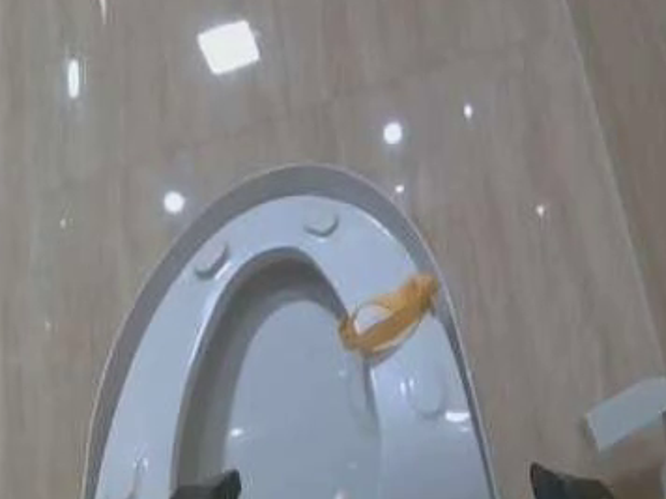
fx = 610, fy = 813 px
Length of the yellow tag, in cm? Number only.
9.6
